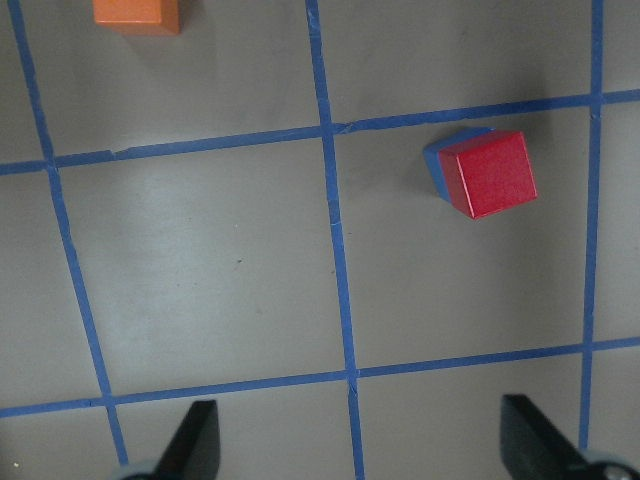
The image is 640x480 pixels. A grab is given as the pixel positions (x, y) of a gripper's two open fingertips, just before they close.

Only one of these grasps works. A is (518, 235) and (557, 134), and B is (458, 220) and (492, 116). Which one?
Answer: B

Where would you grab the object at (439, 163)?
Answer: [[463, 220], [499, 120]]

